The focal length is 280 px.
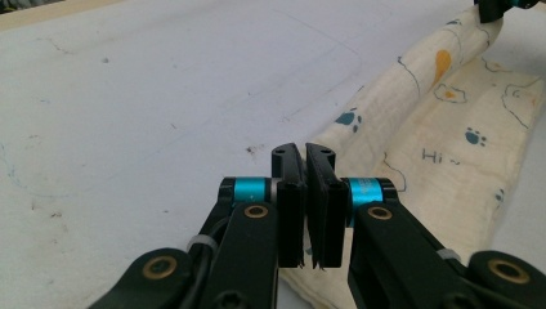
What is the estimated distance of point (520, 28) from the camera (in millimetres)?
357

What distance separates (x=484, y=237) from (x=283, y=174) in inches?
5.93

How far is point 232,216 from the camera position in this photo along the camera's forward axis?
7.0cm

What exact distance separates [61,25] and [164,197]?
0.749 ft

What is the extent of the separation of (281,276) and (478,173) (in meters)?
0.162

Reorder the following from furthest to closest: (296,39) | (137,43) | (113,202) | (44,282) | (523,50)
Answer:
1. (523,50)
2. (296,39)
3. (137,43)
4. (113,202)
5. (44,282)

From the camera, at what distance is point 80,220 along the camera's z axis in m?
0.148

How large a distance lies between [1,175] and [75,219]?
5.7cm

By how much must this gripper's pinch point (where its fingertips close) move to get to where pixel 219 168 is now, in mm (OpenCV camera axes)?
(-44, 1, 65)

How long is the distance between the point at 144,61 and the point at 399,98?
207mm

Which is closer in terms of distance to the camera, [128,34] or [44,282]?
[44,282]

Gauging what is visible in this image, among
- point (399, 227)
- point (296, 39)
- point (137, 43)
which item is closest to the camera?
point (399, 227)

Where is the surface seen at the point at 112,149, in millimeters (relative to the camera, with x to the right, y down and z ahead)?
(-103, -3, 179)

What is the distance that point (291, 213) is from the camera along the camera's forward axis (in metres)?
0.081

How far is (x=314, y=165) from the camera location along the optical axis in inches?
3.63

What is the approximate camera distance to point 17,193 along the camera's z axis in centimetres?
15.4

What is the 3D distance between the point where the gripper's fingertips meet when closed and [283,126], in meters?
0.097

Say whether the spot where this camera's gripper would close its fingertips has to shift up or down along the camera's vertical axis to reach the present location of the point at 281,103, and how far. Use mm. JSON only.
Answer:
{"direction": "up", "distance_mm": 48}

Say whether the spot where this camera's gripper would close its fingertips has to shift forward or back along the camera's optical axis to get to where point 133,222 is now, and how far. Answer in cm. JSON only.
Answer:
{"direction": "forward", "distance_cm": 3.7}

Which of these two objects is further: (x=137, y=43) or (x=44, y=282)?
(x=137, y=43)

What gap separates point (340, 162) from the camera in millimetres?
148

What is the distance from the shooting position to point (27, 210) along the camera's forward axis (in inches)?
5.87

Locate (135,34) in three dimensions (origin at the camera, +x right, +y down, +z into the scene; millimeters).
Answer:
(-132, -116, 266)

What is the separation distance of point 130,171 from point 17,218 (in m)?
0.058

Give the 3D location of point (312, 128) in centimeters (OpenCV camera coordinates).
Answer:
(2.9, -2.0, 20.9)

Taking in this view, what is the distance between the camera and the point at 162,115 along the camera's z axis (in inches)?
7.98
